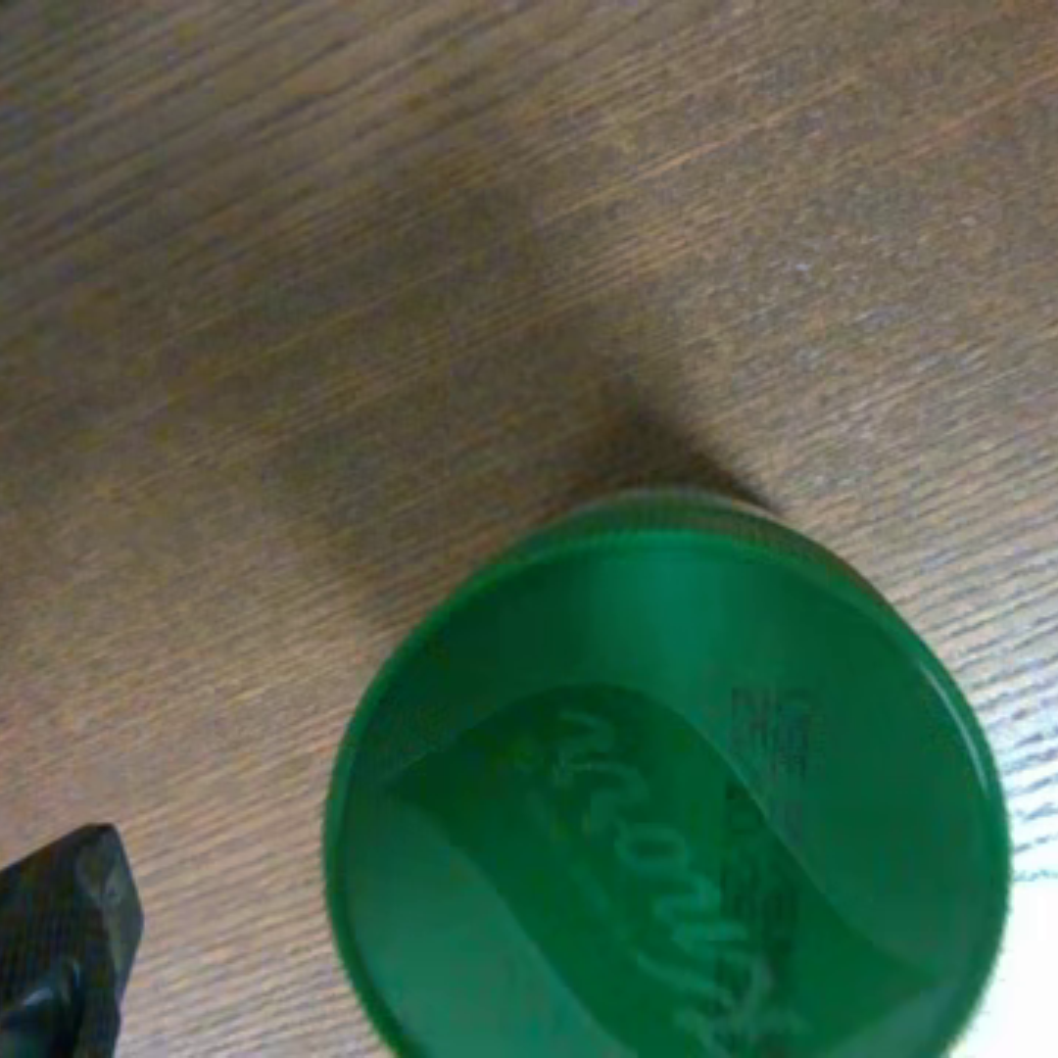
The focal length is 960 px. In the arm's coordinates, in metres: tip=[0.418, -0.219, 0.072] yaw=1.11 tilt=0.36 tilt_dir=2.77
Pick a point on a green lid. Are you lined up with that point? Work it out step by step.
Green lid: at (668, 841)
Where the gripper would land: (627, 876)
Offset right in the image ≈ 0.004 m
Offset up in the image ≈ 0.005 m
Image right, in the arm's axes = (cos(yaw), sin(yaw)) = (cos(1.11), sin(1.11)) = (0.445, 0.896)
Image up, in the arm's axes = (-sin(yaw), cos(yaw)) = (-0.896, 0.445)
Move = offset right · image right + offset up · image up = 0.004 · (0.445, 0.896) + 0.005 · (-0.896, 0.445) = (-0.003, 0.006) m
Target = tip + move = (0.418, -0.219) + (-0.003, 0.006) = (0.415, -0.213) m
Length of the move = √((-0.003)² + 0.006²) = 0.007 m
Lined up (within 0.02 m)? 0.007 < 0.02, so yes
